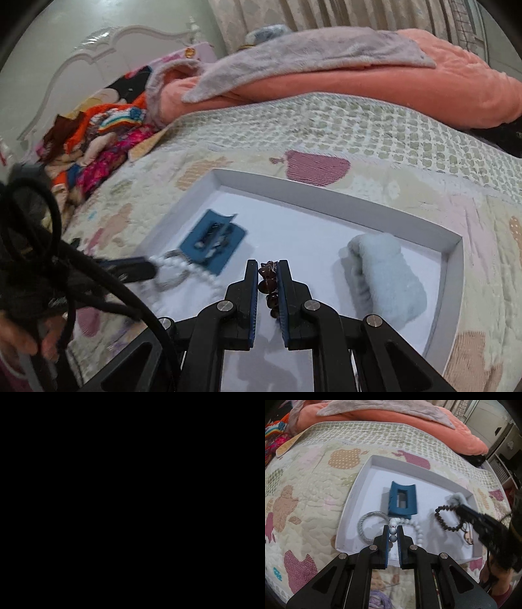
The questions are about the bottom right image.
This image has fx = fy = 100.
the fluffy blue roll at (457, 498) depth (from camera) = 21.3 centimetres
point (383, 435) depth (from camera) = 34.0 centimetres
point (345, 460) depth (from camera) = 22.9 centimetres
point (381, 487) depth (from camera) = 21.0 centimetres
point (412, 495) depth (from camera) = 18.1 centimetres
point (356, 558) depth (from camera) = 7.1 centimetres
